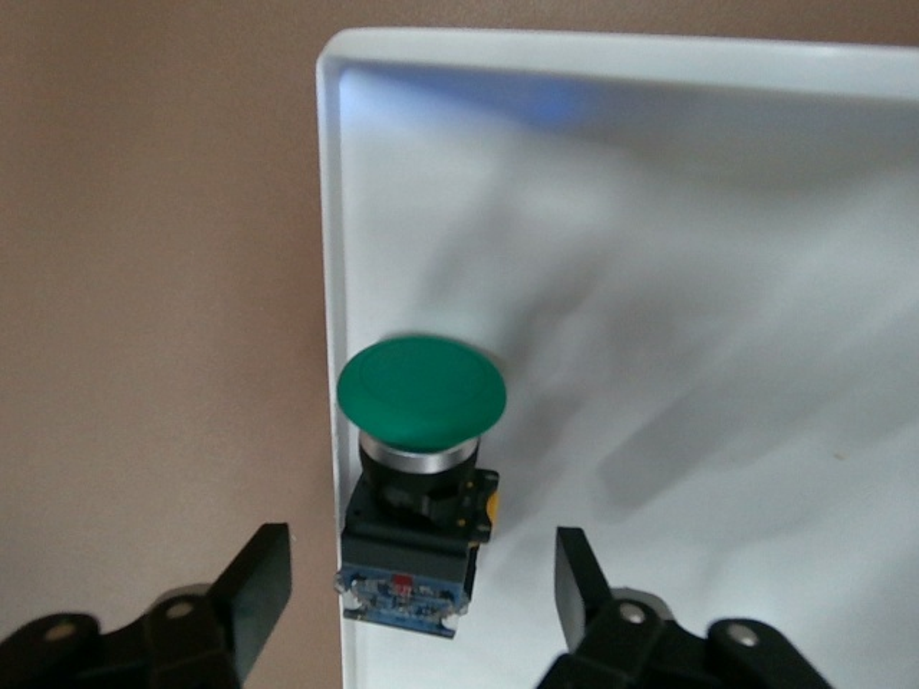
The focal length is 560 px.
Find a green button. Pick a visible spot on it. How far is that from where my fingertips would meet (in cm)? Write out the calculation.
Where the fingertips would meet: at (426, 549), depth ≈ 16.4 cm
Green button: at (422, 394), depth ≈ 16.2 cm
Forward = object depth − fingertip depth = 16.2 − 16.4 = -0.2 cm
Right of the fingertips ≈ -0.1 cm
Down from the fingertips ≈ -4.6 cm
Straight-line distance = √(forward² + right² + down²) = √((-0.2)² + (-0.1)² + (-4.6)²) = 4.6 cm
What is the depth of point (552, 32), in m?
0.17
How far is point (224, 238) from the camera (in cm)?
21.9
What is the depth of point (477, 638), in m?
0.25
